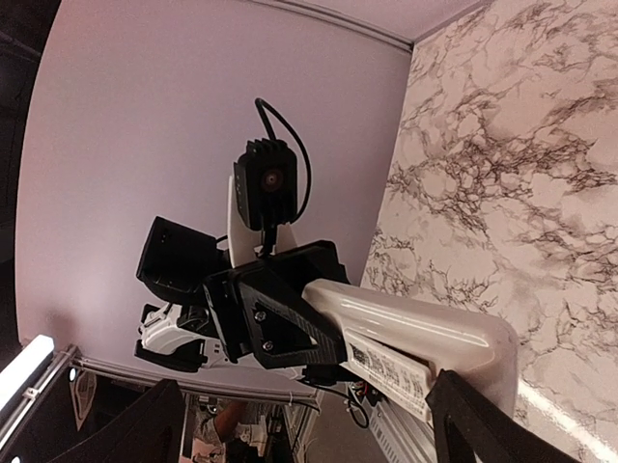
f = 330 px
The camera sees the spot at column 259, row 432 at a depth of 130.6 cm.
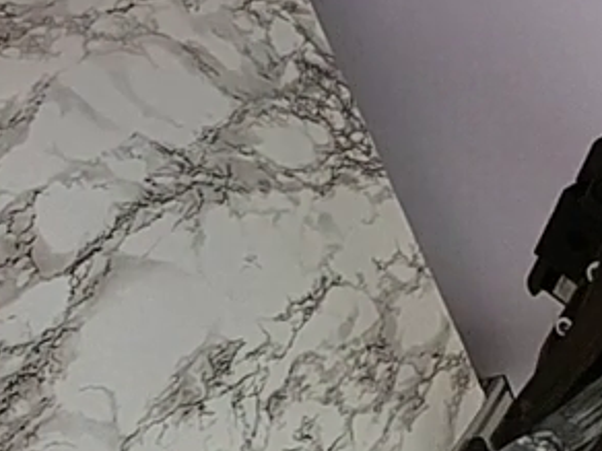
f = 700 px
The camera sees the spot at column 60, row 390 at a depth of 37.5 cm.
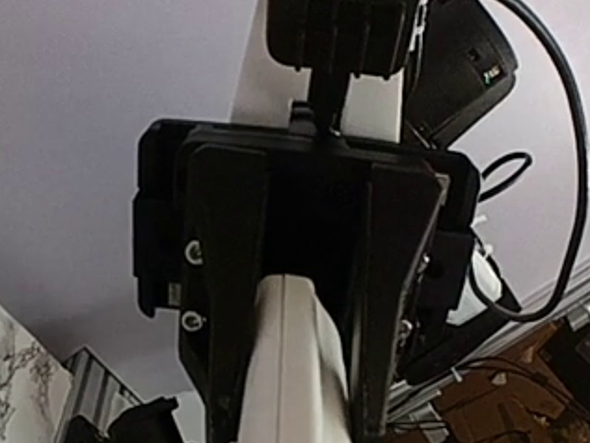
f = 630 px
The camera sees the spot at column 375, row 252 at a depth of 14.0 cm.
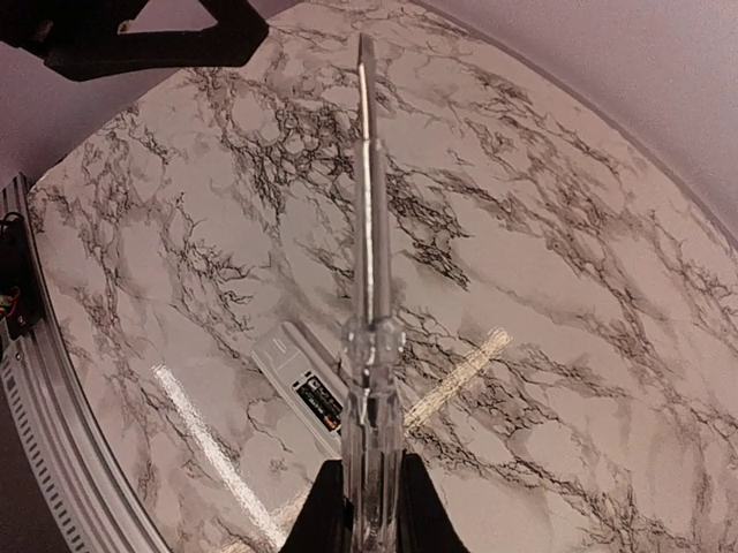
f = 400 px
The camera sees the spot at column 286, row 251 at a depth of 39.5 cm.
